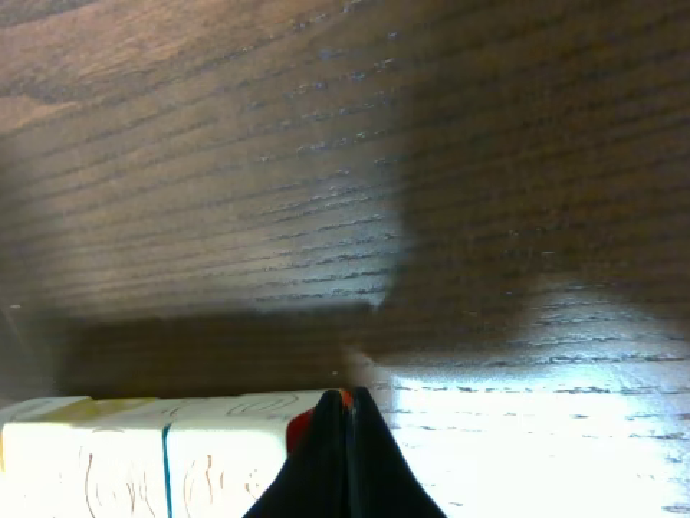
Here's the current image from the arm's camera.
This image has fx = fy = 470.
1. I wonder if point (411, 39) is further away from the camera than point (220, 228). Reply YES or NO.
NO
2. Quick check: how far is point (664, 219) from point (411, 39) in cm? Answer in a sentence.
My estimate is 5.3 cm.
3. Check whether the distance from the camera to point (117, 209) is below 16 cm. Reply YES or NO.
YES
